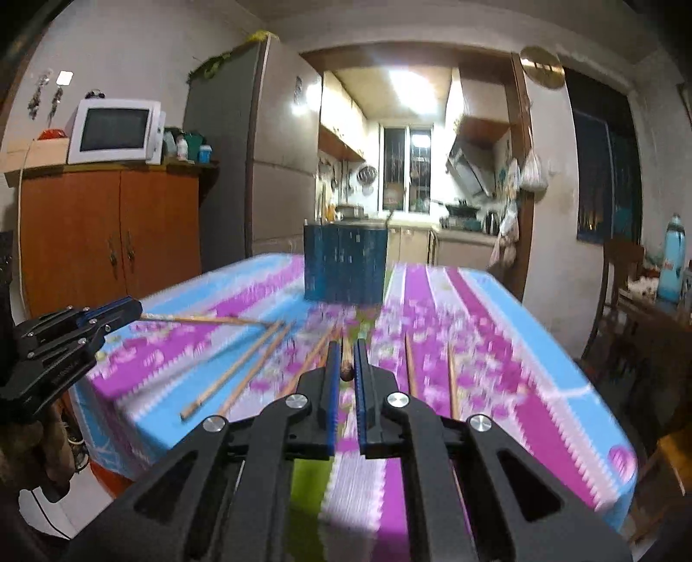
Q1. Camera distance of pixel 476,94? No need to be exact.
A1. 4 feet.

Q2. Taking pixel 221,381 as the closer one, how much farther is pixel 301,179? No need to be exact.
A2. 4 feet.

Q3. Judge whether pixel 468,185 lies more than 5.4 feet away from the camera. Reply YES or NO.
A3. YES.

